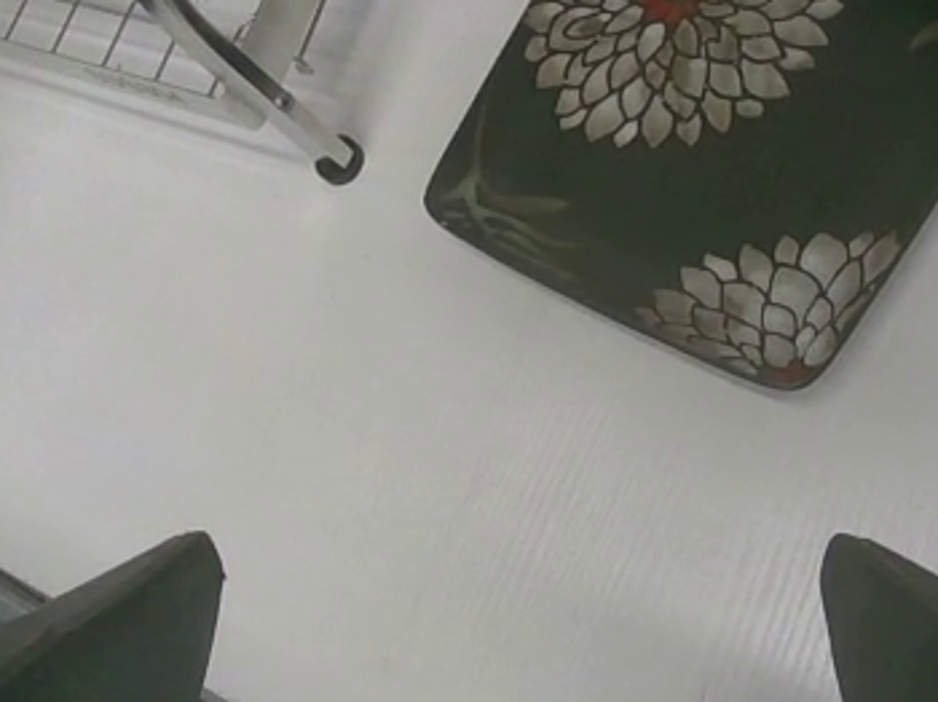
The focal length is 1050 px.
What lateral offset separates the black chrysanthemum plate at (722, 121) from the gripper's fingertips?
82 millimeters right
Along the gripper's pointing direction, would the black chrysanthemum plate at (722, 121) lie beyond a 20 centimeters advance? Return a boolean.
true
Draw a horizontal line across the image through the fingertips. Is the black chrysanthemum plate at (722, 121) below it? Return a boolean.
false
